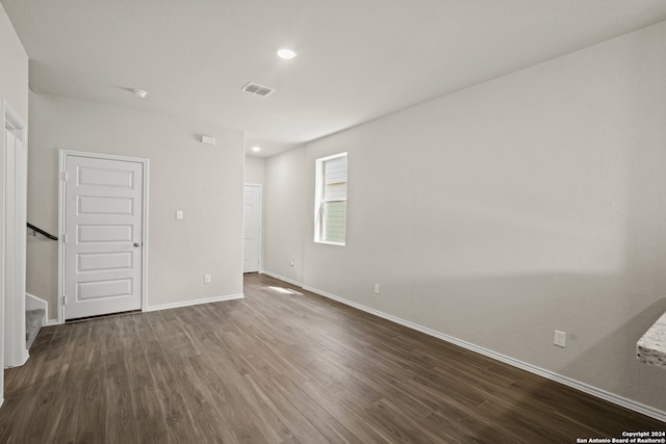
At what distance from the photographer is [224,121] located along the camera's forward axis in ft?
15.1

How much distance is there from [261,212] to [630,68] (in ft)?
21.2

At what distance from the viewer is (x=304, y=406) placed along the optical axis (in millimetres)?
2193

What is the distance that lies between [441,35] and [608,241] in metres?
2.02

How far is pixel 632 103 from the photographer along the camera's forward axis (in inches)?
90.0

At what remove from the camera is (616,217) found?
2344mm

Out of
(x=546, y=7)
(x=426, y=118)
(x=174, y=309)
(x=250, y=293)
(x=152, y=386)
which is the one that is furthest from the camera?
(x=250, y=293)

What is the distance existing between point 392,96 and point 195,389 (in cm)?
343

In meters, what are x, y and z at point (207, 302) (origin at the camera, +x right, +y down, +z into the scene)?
(-1.92, 1.23, 4.79)

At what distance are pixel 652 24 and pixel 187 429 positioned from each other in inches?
163

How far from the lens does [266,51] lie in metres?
2.66

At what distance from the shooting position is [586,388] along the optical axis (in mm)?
2428

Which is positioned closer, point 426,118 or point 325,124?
point 426,118

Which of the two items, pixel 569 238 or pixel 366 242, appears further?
pixel 366 242

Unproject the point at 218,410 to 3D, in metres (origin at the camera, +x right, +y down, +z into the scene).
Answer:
(-0.79, 1.29, 2.14)

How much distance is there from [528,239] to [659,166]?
3.23ft

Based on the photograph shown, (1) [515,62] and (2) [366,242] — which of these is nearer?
(1) [515,62]

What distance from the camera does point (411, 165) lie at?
12.8ft

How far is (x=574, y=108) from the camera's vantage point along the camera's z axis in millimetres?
2551

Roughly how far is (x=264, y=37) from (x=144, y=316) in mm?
3684

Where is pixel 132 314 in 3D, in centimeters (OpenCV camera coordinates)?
(-266, 123, 415)

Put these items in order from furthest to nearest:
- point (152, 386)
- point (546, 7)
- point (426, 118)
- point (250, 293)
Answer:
point (250, 293)
point (426, 118)
point (152, 386)
point (546, 7)

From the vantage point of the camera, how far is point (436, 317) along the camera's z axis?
3.55 meters
